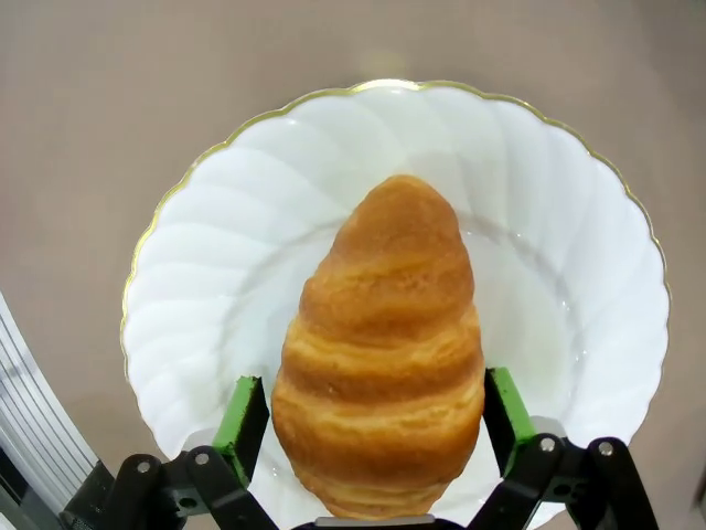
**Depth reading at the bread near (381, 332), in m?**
Around 0.101 metres.

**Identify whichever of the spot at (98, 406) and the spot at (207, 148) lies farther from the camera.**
The spot at (98, 406).

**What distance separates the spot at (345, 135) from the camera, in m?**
Around 0.111 metres.

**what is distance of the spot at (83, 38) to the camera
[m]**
Around 0.112 metres.

